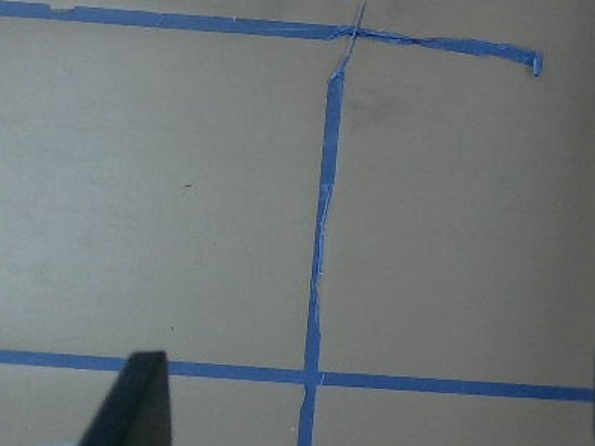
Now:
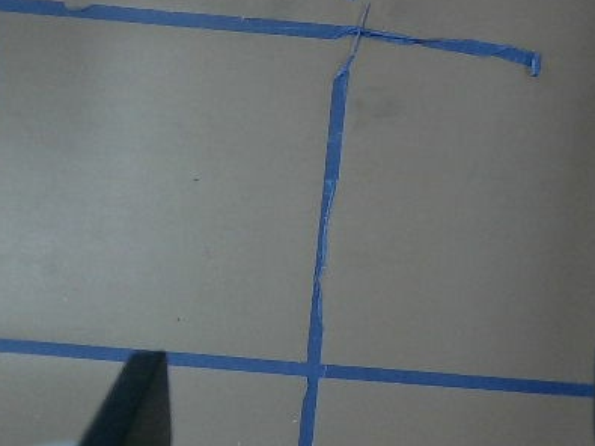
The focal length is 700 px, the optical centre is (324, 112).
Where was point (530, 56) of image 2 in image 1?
[531, 55]
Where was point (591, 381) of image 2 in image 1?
[592, 383]
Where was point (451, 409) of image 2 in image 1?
[451, 415]
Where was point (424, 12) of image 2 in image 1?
[421, 11]
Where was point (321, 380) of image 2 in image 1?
[319, 388]
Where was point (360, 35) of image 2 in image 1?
[356, 35]
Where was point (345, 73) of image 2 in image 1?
[341, 74]
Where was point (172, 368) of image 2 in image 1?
[169, 374]
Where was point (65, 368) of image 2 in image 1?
[58, 378]
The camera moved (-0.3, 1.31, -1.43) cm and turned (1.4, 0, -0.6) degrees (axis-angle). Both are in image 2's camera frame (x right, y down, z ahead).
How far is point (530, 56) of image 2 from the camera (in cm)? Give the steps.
In image 1: (531, 55)
Lens distortion: small
With the camera's turn undone = (531, 55) rotated by (-1.4, 0, 0.6) degrees = (531, 74)
Shift in y = 74 − 56 = 18 px
Pixels from centre = 74 − 112 = -38 px
Depth = (focal length × move down − pixels from centre × move ahead) ÷ shift = (700 × 1.31 − (-38) × (-1.43)) ÷ 18 = (917 − 54.34) ÷ 18 = 862.66 ÷ 18 = 47.9 cm
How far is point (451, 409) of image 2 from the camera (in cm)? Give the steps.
In image 1: (451, 415)
Lens distortion: small
With the camera's turn undone = (451, 415) rotated by (-1.4, 0, 0.6) degrees = (449, 437)
Shift in y = 437 − 409 = 28 px
Pixels from centre = 437 − 112 = 325 px
Depth = (focal length × move down − pixels from centre × move ahead) ÷ shift = (700 × 1.31 − 325 × (-1.43)) ÷ 28 = (917 − (-464.75)) ÷ 28 = 1381.75 ÷ 28 = 49.3 cm
